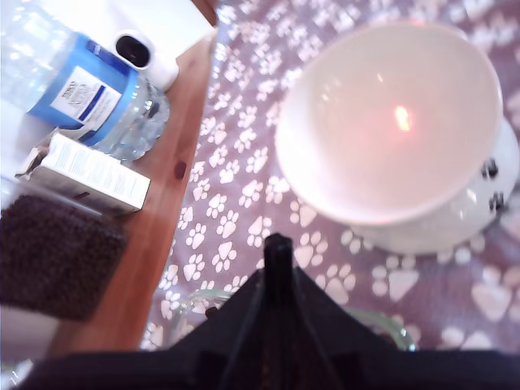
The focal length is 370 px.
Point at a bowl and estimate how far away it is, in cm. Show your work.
Pixel: (391, 126)
Opposite edges: (361, 30), (427, 252)
Span in the image = √((427 - 361)² + (252 - 30)²) = 232 px
Real span ≈ 15.0 cm
Distance from the camera = focal length × real span / span in the image = 370 × 15.0 / 232 = 23.9 cm
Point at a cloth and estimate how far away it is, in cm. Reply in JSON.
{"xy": [456, 298], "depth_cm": 21.6}
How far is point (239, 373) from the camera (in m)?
0.09
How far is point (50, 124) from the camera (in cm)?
57.5
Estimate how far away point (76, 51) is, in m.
0.53
